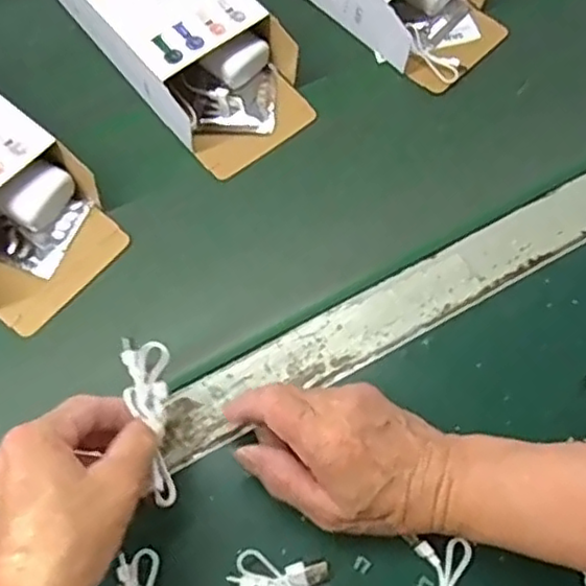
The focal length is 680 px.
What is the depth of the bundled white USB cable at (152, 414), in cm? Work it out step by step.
Edge pixels: (150, 341), (159, 507)
Real size ≈ 9.0 cm
Size in pixels = √((159 − 150)² + (507 − 341)²) = 166 px
Distance from the camera = focal length × real size ÷ size in pixels = 680 × 9.0 ÷ 166 = 36.9 cm
